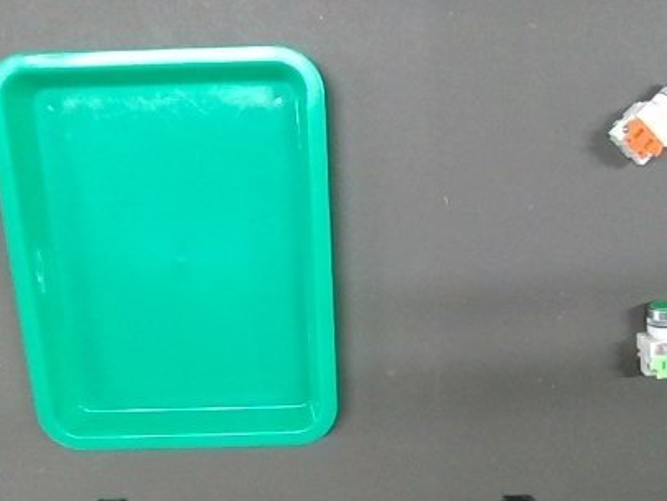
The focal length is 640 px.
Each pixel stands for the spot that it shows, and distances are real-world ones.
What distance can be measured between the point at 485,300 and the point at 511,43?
0.697 ft

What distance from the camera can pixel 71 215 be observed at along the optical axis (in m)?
0.55

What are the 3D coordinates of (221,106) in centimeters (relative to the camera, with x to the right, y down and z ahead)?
(-9.0, -11.6, 53.1)

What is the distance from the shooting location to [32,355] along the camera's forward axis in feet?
1.80

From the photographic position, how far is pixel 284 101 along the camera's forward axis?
1.731 ft

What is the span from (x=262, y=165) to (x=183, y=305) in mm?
141

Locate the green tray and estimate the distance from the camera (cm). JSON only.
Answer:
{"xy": [157, 243], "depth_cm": 55.4}

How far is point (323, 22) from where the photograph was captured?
518mm

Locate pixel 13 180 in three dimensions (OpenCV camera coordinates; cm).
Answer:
(-25.5, -5.5, 52.3)

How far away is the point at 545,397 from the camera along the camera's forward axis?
0.57m

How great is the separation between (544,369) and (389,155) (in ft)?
0.78

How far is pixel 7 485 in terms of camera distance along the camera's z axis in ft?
1.98

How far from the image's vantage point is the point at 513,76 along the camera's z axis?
0.52 meters

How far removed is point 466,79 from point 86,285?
0.37m

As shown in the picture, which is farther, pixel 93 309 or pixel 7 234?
pixel 93 309

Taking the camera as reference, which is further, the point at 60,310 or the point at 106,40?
the point at 60,310

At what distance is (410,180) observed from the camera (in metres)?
0.54
